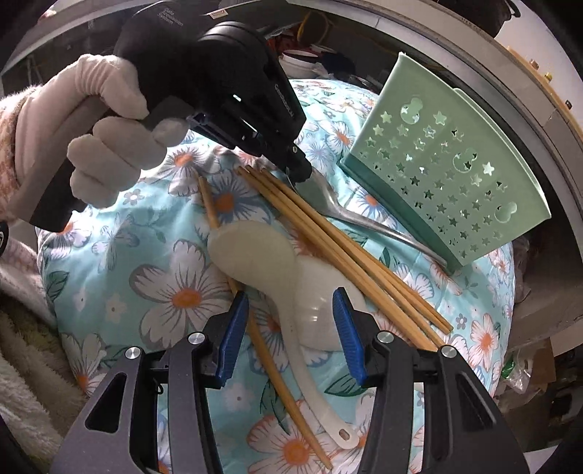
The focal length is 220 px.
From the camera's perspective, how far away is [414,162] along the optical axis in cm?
16.8

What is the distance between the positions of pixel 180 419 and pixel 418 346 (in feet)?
0.571

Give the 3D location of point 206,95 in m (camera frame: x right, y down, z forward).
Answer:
(-0.046, -0.081, 0.100)

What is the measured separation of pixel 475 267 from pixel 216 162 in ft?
1.030

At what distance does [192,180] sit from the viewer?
16.3 centimetres

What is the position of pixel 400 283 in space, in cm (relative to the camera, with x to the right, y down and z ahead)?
(9.6, 3.7, 17.3)

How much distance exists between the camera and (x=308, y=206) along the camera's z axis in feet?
0.580

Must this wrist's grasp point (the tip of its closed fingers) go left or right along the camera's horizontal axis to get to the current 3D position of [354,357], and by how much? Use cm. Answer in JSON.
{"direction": "right", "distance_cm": 2.2}

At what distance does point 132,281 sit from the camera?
0.111 m

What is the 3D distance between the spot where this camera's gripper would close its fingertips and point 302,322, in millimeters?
16

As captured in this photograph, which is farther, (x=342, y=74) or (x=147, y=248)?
(x=342, y=74)

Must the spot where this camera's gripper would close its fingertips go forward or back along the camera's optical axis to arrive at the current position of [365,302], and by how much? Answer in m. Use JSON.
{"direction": "forward", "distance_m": 0.023}

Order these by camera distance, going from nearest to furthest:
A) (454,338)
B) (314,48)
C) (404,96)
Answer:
(404,96) → (454,338) → (314,48)

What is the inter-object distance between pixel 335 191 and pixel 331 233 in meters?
0.056

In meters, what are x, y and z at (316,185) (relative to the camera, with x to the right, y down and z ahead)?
(0.024, -0.048, 0.190)

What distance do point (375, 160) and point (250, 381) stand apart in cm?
21.3

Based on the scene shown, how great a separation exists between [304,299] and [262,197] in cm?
8.6

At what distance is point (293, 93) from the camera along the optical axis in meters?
0.108

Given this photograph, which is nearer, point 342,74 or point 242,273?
point 242,273

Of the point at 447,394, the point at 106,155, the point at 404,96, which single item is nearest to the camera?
the point at 447,394

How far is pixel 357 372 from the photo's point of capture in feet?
0.202

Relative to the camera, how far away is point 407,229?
21.2cm

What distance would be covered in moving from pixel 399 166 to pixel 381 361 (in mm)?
180

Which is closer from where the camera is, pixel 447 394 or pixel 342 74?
pixel 447 394

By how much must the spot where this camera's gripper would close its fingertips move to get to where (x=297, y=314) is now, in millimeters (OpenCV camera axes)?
(4, 9, 4)

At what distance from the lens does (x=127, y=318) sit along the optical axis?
0.100 metres

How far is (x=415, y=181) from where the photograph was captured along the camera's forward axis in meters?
0.180
